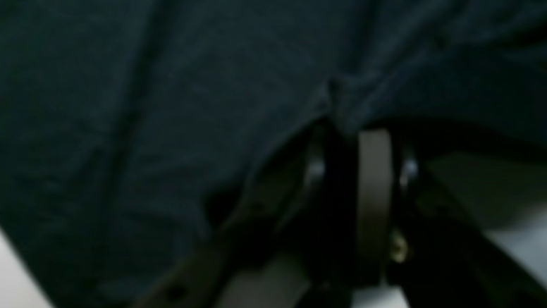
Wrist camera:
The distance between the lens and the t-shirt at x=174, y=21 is 22.8 centimetres.
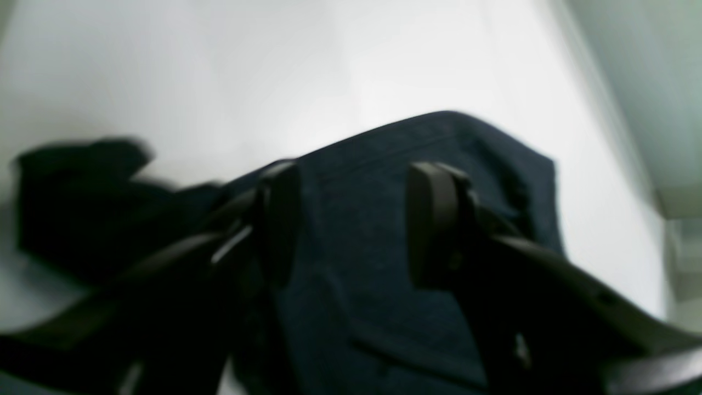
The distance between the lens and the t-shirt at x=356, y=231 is 21.1 centimetres.
